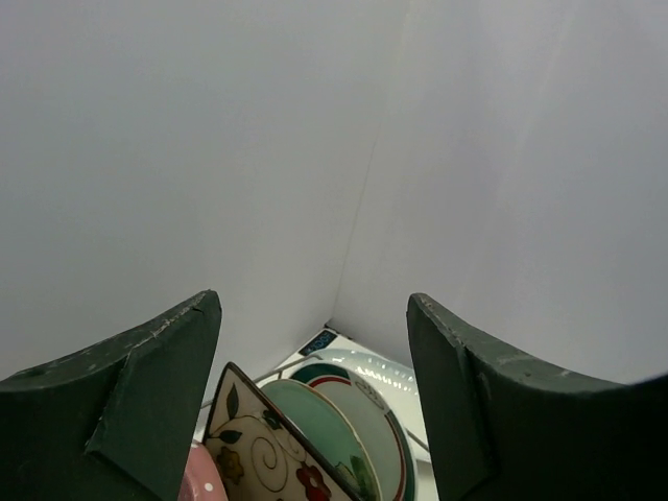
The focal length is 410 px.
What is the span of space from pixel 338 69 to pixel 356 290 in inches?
18.28

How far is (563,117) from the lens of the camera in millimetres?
624

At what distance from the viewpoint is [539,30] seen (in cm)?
61.0

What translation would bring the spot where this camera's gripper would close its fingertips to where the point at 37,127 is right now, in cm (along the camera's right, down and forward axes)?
(-19.0, -10.2, 12.5)

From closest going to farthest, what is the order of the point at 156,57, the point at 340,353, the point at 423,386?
1. the point at 423,386
2. the point at 156,57
3. the point at 340,353

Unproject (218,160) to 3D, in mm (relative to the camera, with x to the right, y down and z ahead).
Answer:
(-115, -101, 438)

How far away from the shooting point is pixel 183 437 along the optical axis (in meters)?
0.114

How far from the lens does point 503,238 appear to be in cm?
71.6

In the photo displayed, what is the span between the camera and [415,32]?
0.693 metres

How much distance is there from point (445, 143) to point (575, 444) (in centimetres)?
72.5

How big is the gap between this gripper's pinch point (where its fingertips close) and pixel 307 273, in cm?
58.7

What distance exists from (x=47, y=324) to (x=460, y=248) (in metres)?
0.642

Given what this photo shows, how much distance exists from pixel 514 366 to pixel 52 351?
388mm

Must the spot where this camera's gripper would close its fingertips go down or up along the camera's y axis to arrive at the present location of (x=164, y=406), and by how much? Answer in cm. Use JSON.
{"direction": "down", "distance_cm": 2.1}

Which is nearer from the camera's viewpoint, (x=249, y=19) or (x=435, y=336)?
(x=435, y=336)

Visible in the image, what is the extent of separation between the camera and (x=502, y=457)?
6.8cm

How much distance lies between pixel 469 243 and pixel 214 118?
1.691ft

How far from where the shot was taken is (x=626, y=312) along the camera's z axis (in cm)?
65.7

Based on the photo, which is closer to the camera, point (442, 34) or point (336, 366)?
point (336, 366)

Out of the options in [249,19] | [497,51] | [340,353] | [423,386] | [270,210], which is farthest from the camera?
[340,353]

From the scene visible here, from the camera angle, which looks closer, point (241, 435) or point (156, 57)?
point (156, 57)

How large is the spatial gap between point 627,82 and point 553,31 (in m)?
0.128

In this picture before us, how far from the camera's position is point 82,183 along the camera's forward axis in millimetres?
316

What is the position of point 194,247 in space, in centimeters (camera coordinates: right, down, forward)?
(-14.6, -0.7, 45.7)

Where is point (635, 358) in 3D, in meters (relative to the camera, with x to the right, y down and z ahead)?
(0.511, 0.172, 0.669)

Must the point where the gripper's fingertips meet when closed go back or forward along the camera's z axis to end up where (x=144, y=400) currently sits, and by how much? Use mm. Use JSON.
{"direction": "back", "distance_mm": 59}

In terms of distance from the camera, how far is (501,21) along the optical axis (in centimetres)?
63.0
